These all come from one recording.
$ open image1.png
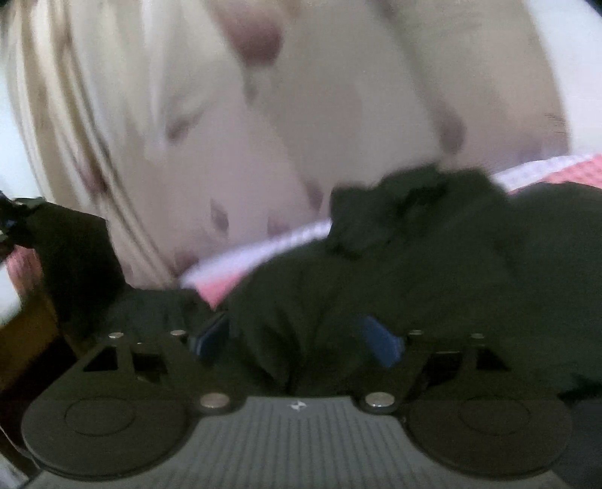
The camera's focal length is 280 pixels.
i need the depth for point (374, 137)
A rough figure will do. 35 centimetres.
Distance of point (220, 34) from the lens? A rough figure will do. 31 centimetres.
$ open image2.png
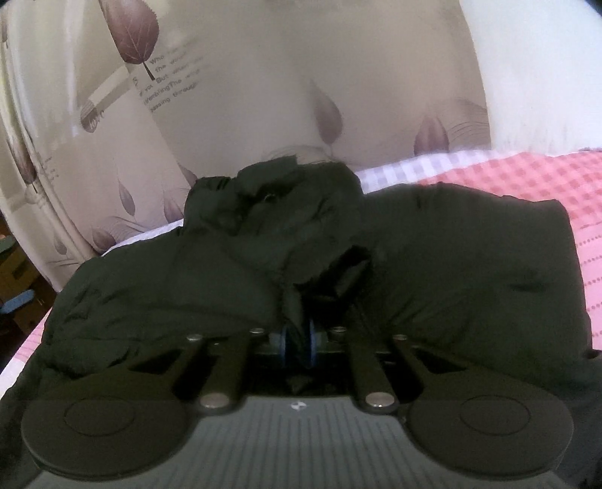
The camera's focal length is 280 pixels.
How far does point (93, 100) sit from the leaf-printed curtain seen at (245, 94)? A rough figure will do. 31 centimetres.
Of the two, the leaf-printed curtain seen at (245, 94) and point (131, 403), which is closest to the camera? Point (131, 403).
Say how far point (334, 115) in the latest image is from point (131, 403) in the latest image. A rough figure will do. 35 centimetres.
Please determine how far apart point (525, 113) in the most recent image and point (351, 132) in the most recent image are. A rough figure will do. 26 centimetres.
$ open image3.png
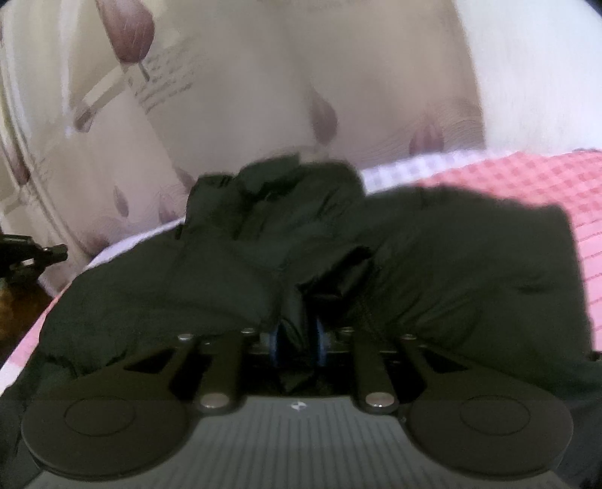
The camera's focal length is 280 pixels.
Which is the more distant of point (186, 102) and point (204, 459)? Point (186, 102).
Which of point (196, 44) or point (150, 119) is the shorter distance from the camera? Point (196, 44).
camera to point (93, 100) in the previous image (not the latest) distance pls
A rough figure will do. 33 centimetres.
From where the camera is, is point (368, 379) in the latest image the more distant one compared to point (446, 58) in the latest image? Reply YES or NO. NO.
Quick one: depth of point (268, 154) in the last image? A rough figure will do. 36 centimetres.
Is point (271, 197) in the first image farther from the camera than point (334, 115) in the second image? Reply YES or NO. YES.
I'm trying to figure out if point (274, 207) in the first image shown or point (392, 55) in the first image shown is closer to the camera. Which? Point (392, 55) in the first image shown.
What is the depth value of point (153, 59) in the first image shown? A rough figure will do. 34 centimetres.
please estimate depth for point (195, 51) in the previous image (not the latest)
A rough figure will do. 27 centimetres.
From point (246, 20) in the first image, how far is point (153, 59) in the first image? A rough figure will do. 18 centimetres.
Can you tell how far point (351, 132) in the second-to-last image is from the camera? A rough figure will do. 33 centimetres.
